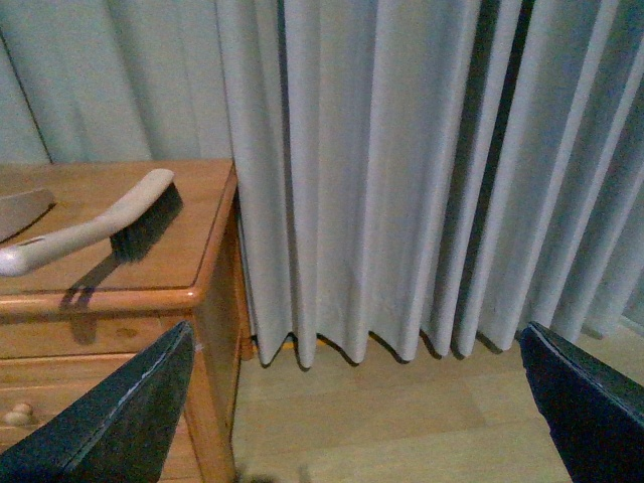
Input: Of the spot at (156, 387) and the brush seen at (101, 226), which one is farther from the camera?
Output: the brush seen at (101, 226)
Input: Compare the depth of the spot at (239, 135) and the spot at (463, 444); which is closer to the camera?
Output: the spot at (239, 135)
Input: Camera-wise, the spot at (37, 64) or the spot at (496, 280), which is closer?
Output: the spot at (37, 64)
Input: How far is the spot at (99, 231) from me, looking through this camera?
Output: 15.1 inches
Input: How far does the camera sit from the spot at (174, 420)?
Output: 3.5 inches
